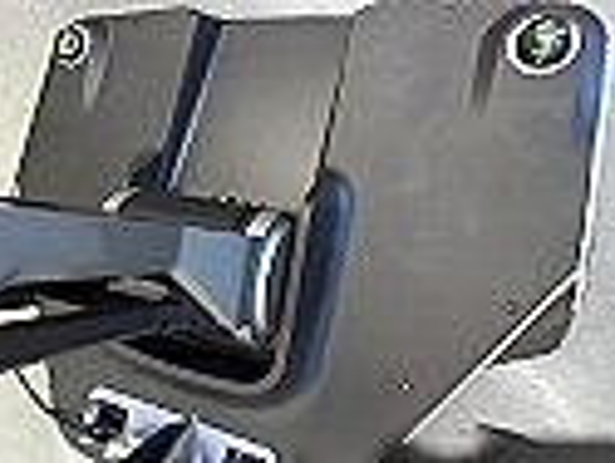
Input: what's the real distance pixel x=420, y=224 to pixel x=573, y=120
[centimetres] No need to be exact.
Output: Approx. 15 centimetres.
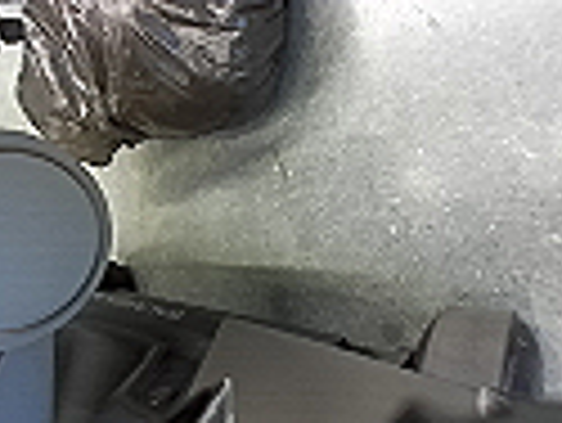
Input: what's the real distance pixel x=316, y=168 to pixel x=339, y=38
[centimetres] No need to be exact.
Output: Approx. 14 centimetres.
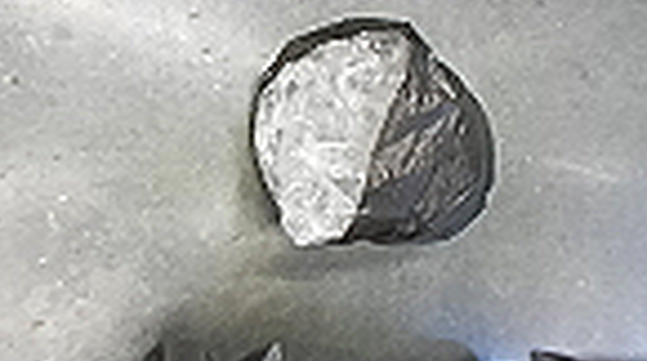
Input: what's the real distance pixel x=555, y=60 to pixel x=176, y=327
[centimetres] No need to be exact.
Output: Approx. 95 centimetres.
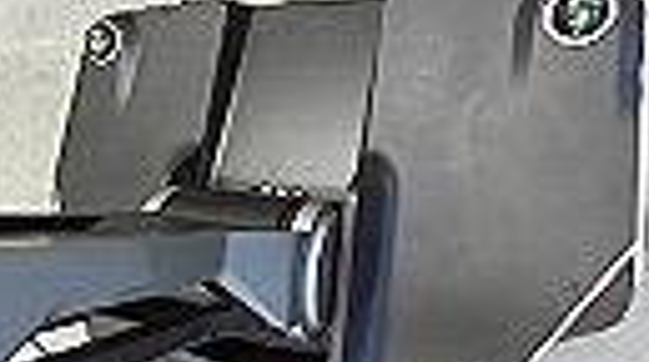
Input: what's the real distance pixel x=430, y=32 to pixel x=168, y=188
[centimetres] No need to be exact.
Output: Approx. 29 centimetres.
